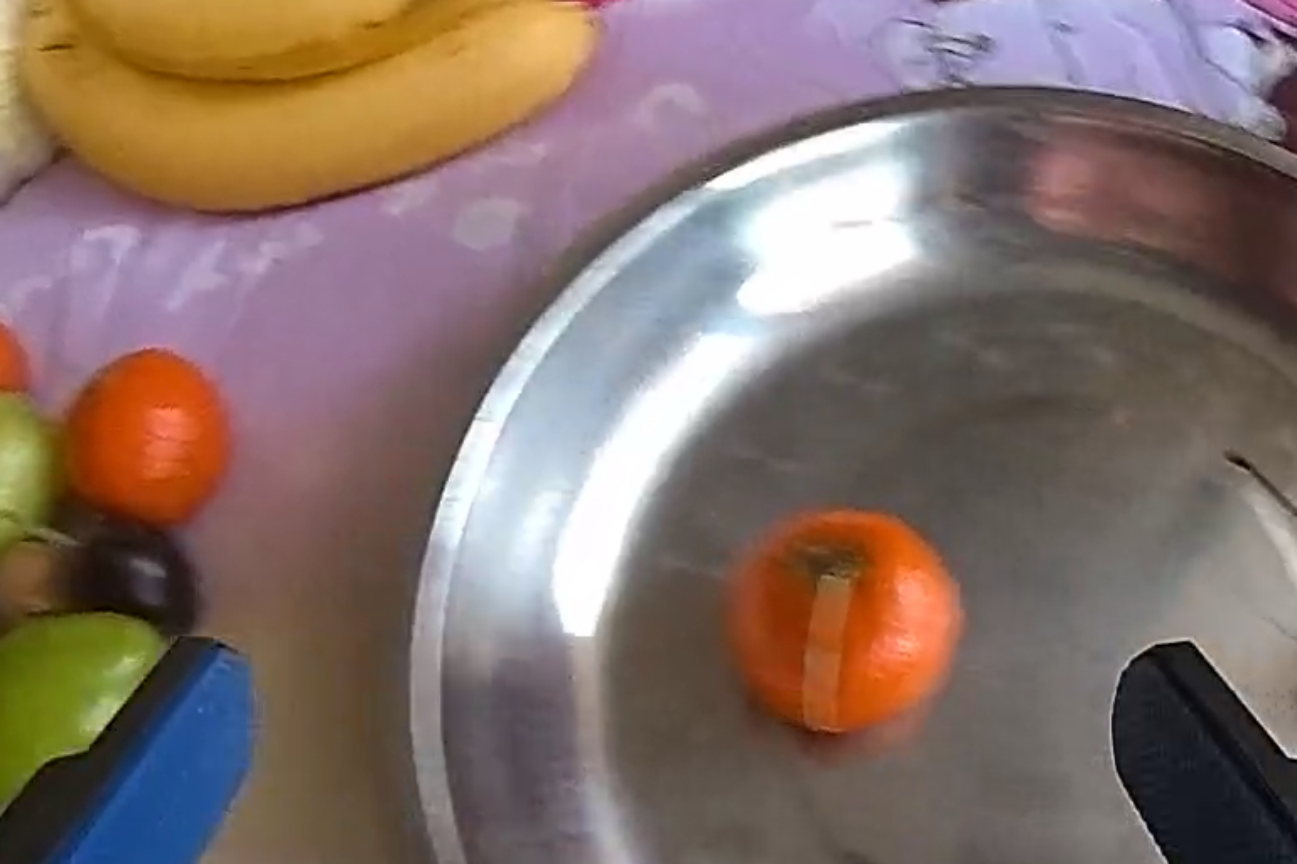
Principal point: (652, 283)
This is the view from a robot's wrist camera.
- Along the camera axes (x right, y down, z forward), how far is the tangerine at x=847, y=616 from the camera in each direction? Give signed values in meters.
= 0.027, 0.043, 0.157
